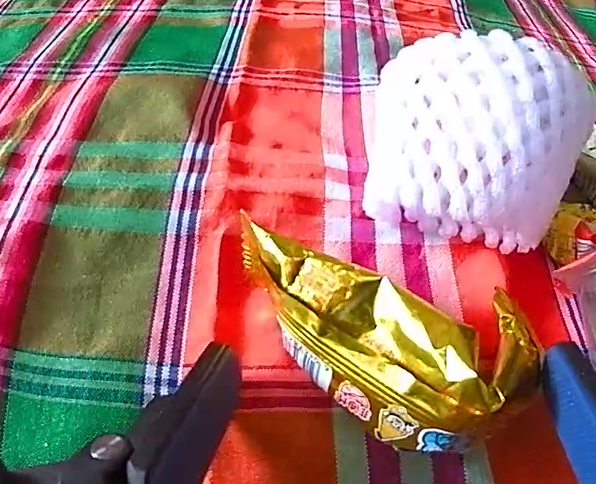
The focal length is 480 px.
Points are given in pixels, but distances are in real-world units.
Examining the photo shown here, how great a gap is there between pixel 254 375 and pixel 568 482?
93mm

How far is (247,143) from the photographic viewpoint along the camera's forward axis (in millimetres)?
175

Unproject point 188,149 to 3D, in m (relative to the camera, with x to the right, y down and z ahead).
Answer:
(-0.041, -0.033, 0.171)

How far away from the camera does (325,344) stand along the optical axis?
0.11 m

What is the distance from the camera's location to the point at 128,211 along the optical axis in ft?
0.50

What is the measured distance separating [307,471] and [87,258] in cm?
9.0

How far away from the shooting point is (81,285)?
0.449 ft

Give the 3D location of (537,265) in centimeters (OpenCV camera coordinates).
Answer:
(8.4, 0.9, 15.5)

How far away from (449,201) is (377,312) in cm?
4.4

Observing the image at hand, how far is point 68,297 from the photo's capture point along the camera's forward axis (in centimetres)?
13.4

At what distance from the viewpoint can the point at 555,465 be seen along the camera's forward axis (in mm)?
112

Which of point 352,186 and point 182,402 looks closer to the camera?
point 182,402

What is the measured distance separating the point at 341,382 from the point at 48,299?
0.298ft

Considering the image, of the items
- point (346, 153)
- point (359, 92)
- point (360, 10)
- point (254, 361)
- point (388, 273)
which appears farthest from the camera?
point (360, 10)

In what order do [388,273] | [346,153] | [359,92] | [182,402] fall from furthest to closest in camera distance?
[359,92], [346,153], [388,273], [182,402]

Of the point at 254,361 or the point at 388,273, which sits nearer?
the point at 254,361

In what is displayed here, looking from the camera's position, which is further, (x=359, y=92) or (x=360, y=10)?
(x=360, y=10)

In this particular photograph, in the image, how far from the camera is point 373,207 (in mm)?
154

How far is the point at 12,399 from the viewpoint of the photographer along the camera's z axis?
114 millimetres

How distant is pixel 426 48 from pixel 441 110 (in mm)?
23

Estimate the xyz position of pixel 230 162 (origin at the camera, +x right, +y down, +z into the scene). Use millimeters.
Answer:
(-24, -28, 168)

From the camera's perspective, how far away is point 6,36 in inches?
8.43
